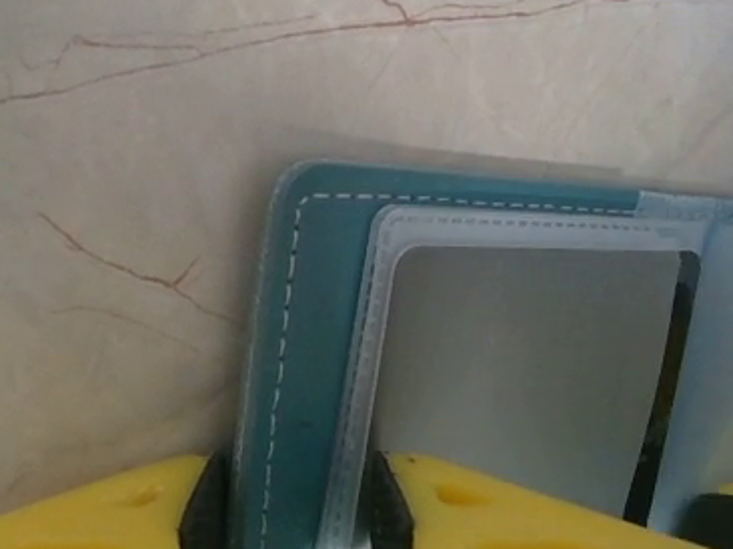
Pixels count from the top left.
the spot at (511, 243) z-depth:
10.6 centimeters
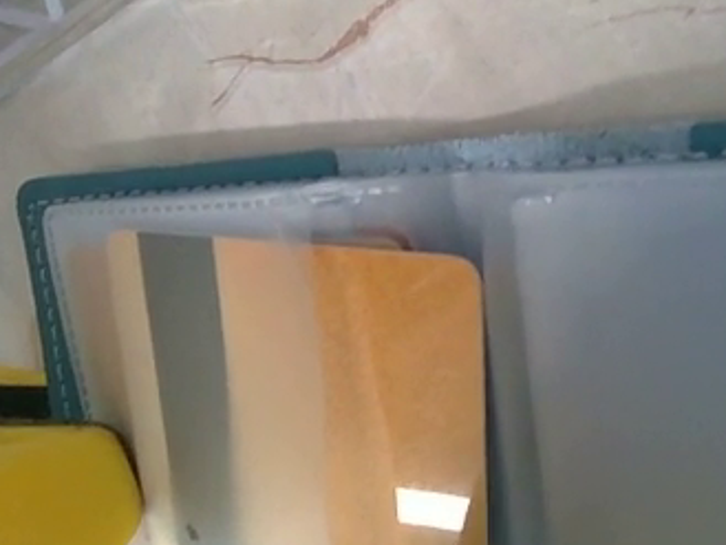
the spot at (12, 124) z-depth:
14.2 centimeters
